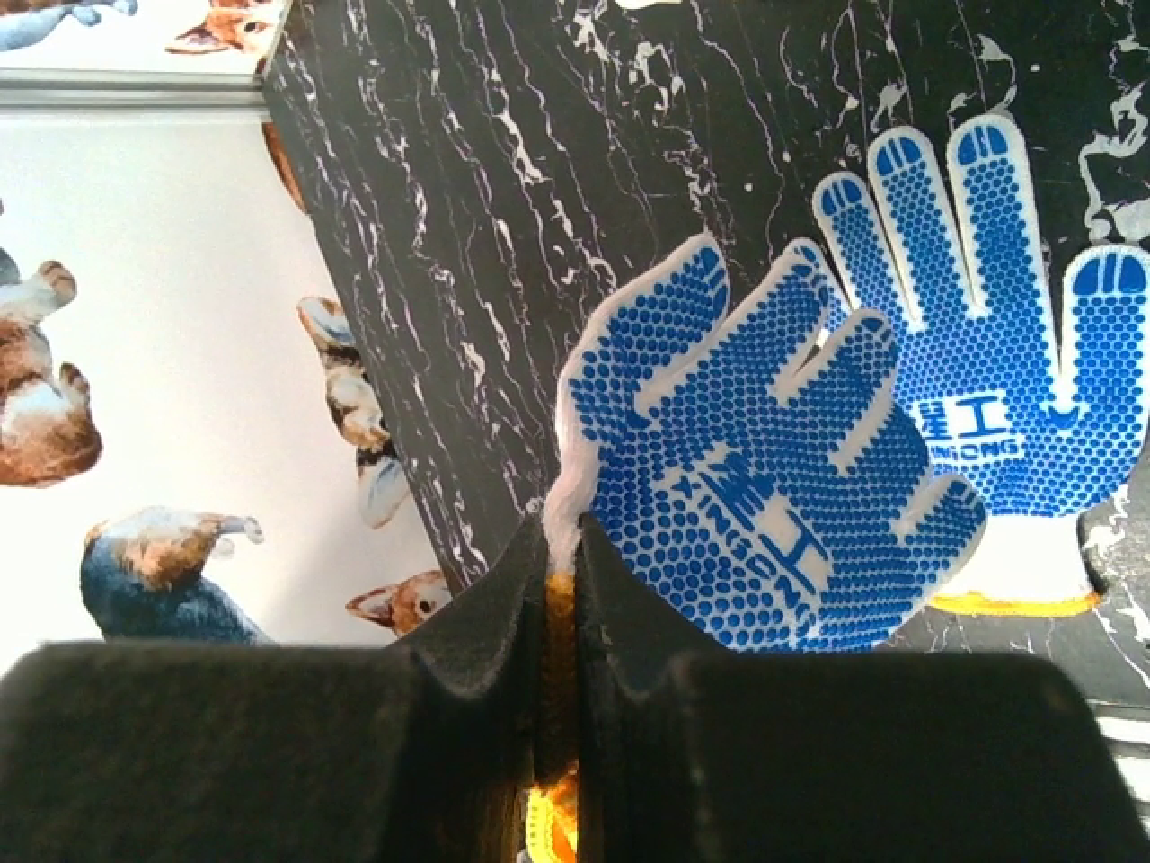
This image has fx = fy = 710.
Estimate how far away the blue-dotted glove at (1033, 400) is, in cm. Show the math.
Physical size ≈ 20.7 cm
Endpoints: (952, 138), (1095, 601)
Size in pixels = √((1095 − 952)² + (601 − 138)²) = 485 px
Depth = focal length × physical size / size in pixels = 710 × 20.7 / 485 = 30.3 cm
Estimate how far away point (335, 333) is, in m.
0.880
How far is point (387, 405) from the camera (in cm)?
80.4
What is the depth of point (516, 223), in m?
0.532
